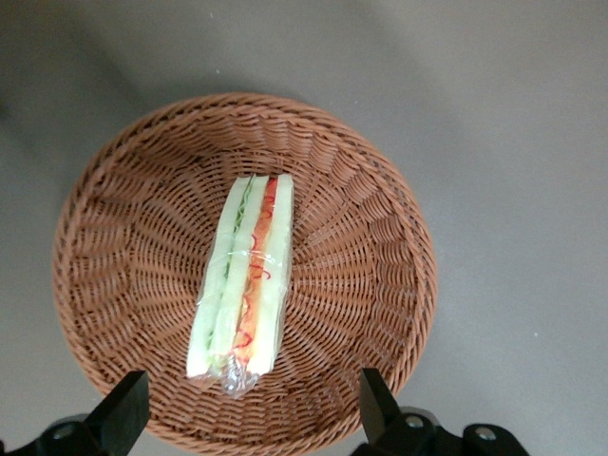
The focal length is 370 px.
1. Give me the depth of point column 577, row 210.
32.3 cm
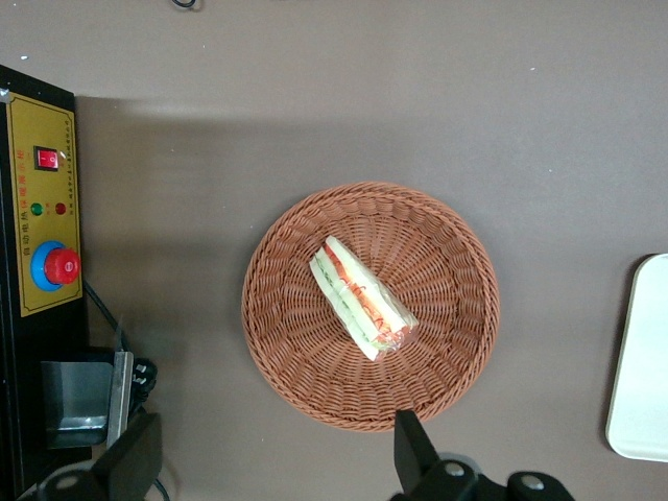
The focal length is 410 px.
2. Give me the depth of the sandwich @ column 361, row 296.
41.4 cm
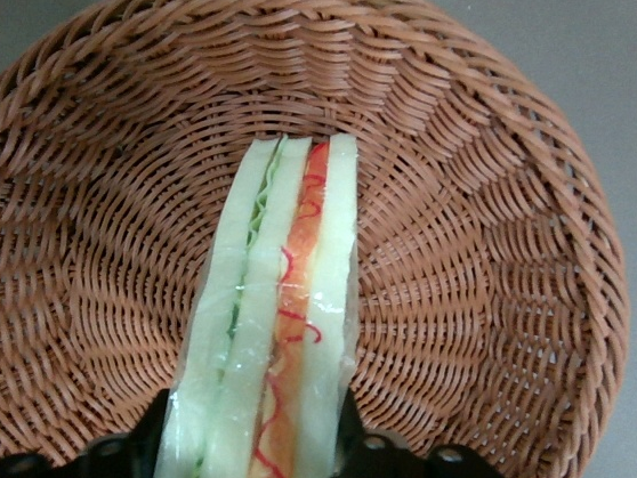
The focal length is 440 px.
3. Give me the depth of the sandwich @ column 282, row 304.
13.9 cm
